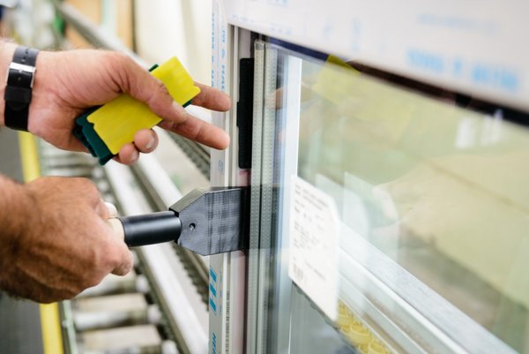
More than 3cm wide: is that true of the grey rubber tool head?
1. Yes
2. No
1
Grasp planning: width of the wristwatch?
1. 0.6cm
2. 2.3cm
3. 4.5cm
4. 1.2cm
2
What is the depth value of the grey rubber tool head?
1. 138.2cm
2. 79.1cm
2
